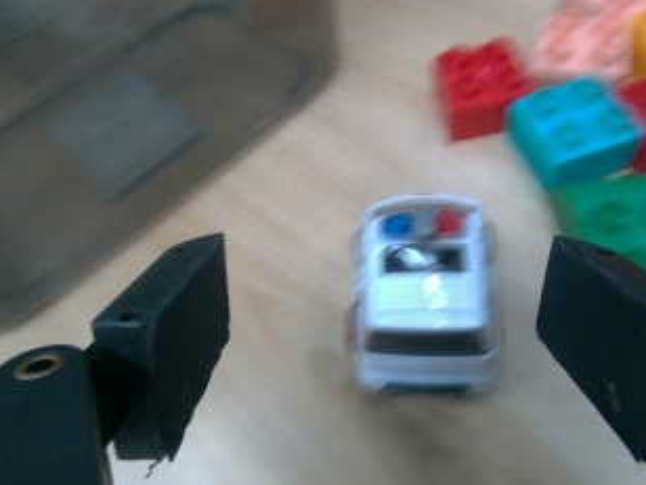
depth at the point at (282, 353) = 14.8 cm
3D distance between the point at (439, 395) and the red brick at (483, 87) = 11.0 cm
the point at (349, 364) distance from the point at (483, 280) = 5.2 cm
